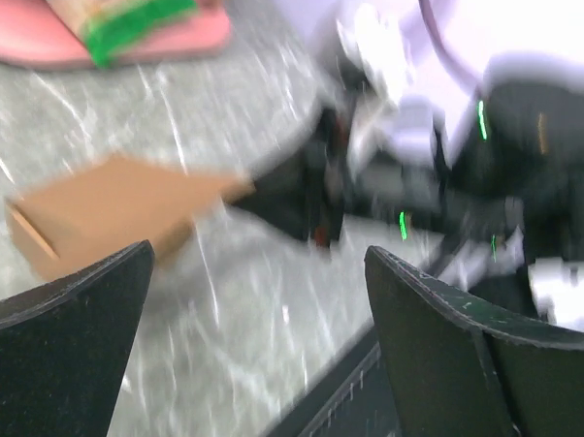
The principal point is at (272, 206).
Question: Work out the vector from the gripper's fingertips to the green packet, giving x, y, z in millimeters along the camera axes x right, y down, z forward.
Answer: -183, -241, 291

